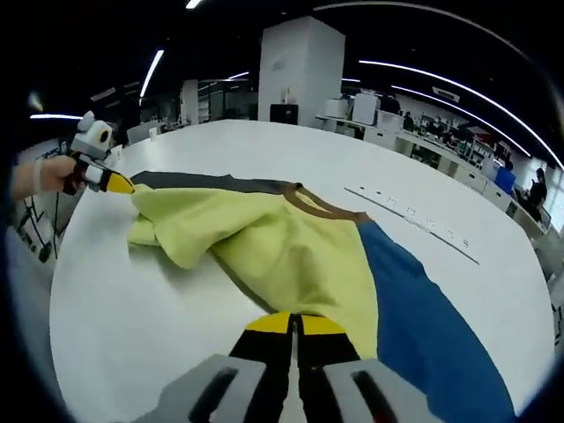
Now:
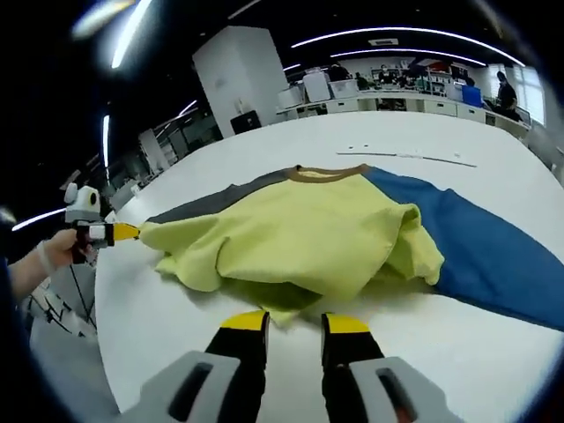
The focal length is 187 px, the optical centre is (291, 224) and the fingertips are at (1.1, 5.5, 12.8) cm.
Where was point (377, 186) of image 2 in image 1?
[363, 242]
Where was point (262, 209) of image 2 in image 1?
[243, 214]
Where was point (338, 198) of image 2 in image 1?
[318, 237]
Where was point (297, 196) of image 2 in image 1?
[281, 217]
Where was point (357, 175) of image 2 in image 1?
[350, 222]
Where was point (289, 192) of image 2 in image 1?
[275, 209]
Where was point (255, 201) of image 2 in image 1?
[240, 203]
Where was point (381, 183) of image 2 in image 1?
[368, 241]
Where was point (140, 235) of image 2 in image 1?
[132, 195]
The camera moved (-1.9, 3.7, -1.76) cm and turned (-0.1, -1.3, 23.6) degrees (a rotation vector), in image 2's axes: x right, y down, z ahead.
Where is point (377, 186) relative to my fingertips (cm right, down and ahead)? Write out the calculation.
Same point in image 1: (363, 242)
Lens distortion: too large to triangulate
Depth by eye: about 21.1 cm
Right of the camera: about 10.7 cm
Down from the camera: about -4.8 cm
Offset = (right, down, depth) - fingertips = (10.7, -4.8, 21.1) - (1.1, 5.5, 12.8) = (9.6, -10.3, 8.3) cm
Would closing now pinch that exact spot? no
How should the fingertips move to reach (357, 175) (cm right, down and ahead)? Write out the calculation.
Same point in image 1: (350, 222)
Lens distortion: too large to triangulate
Depth by eye: about 22.9 cm
Right of the camera: about 8.7 cm
Down from the camera: about -6.5 cm
Offset = (right, down, depth) - fingertips = (8.7, -6.5, 22.9) - (1.1, 5.5, 12.8) = (7.6, -12.0, 10.1) cm
Would closing now pinch that exact spot? no
